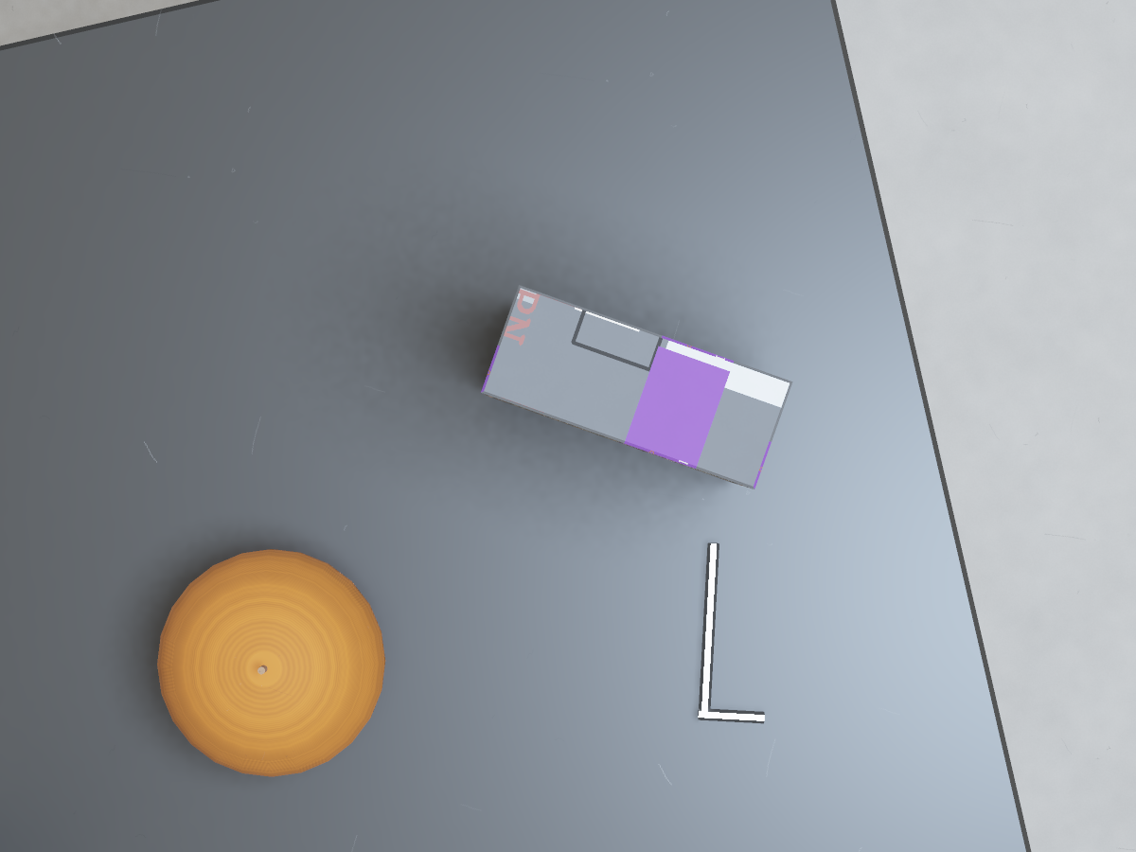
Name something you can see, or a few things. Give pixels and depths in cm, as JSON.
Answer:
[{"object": "hex key", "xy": [709, 651], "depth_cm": 140.0}]

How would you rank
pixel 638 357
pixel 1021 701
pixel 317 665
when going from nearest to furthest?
1. pixel 638 357
2. pixel 317 665
3. pixel 1021 701

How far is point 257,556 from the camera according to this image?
135.6 centimetres

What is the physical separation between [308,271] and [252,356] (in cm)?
3.6

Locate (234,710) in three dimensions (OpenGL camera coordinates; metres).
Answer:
(-0.113, -0.097, -1.333)

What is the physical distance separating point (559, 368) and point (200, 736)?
0.676 ft

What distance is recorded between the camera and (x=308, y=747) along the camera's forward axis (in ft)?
4.407

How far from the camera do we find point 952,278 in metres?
2.114

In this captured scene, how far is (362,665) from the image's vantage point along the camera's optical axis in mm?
1345

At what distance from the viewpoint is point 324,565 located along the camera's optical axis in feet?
4.462

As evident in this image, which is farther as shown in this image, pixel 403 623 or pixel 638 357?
pixel 403 623

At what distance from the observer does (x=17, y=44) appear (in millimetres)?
1404

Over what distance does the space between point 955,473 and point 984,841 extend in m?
0.723

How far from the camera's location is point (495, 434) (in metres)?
1.403

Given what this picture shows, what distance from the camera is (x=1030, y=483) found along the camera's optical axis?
211.4 cm

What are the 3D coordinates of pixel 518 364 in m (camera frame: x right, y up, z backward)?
(-0.016, 0.019, -1.237)

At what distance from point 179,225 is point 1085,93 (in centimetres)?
83.1

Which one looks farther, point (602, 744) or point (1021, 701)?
point (1021, 701)
